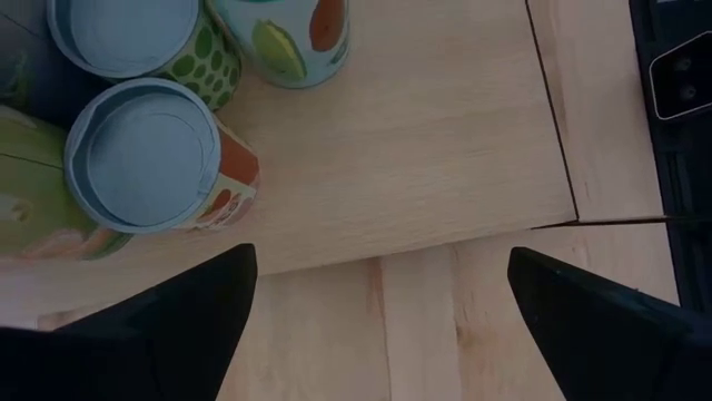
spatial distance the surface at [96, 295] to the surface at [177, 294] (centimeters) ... 16.5
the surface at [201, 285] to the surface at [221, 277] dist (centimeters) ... 0.7
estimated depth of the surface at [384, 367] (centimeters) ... 22.9
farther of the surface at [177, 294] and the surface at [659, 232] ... surface at [659, 232]
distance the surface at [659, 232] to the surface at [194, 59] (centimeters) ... 30.6
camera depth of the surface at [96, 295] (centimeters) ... 19.3
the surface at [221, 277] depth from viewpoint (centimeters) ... 8.3
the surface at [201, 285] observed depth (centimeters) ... 7.6
